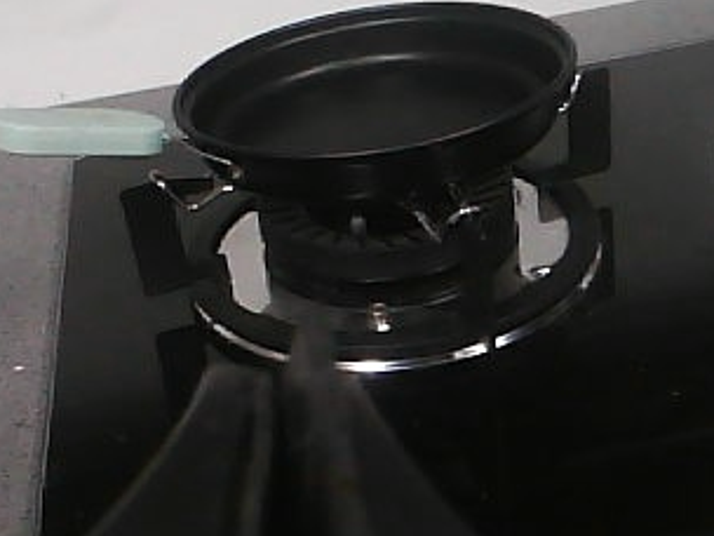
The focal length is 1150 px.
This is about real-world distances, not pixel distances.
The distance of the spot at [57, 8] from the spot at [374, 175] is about 37.1 centimetres.
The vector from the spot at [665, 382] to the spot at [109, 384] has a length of 21.1 centimetres.
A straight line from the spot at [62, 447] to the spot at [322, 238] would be 12.8 centimetres long.
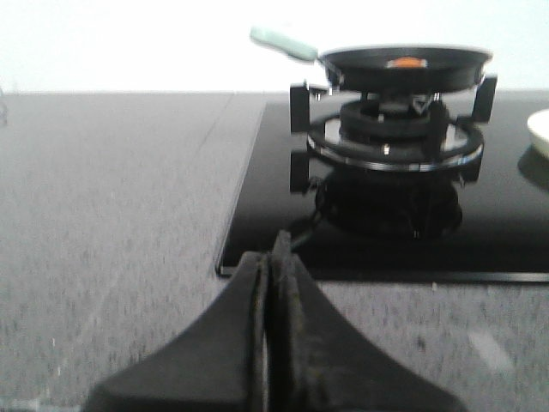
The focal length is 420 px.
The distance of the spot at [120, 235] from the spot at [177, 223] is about 4.0 centimetres.
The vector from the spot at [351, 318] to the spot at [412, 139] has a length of 23.4 centimetres.
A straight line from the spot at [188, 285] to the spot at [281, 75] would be 52.8 centimetres long.
